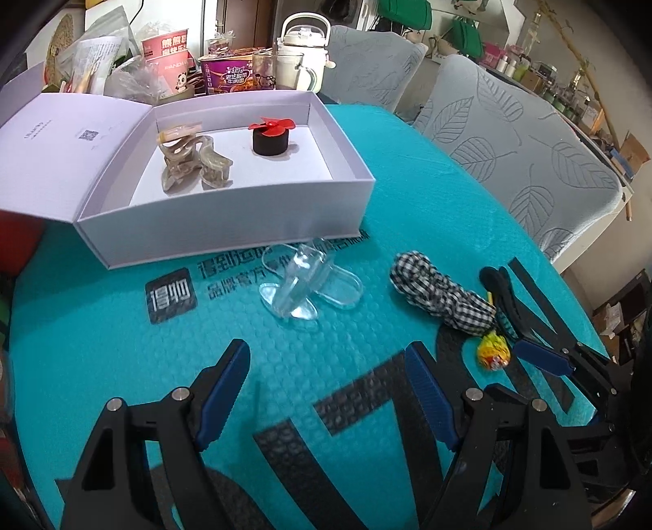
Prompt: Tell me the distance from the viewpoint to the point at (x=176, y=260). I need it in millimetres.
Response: 168 mm

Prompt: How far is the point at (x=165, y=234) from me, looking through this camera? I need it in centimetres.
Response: 14.8 cm

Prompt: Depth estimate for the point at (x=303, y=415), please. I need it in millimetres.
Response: 126 mm

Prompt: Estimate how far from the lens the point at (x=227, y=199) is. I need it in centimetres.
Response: 14.2 cm

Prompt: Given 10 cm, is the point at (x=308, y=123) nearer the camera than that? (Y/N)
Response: N

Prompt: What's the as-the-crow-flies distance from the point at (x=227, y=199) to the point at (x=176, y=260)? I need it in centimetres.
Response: 6.9 cm

